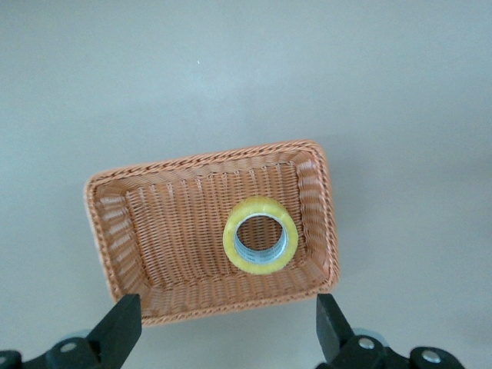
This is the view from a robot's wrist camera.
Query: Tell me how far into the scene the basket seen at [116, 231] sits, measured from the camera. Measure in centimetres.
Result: About 44.3 centimetres from the camera.
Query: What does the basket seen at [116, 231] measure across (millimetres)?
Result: 237 millimetres or so.
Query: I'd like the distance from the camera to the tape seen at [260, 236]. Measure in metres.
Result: It's roughly 0.493 metres from the lens.
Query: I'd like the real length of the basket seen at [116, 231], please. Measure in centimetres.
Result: Best guess, 33.9 centimetres.
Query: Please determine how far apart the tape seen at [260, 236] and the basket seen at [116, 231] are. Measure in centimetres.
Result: I get 22.4 centimetres.
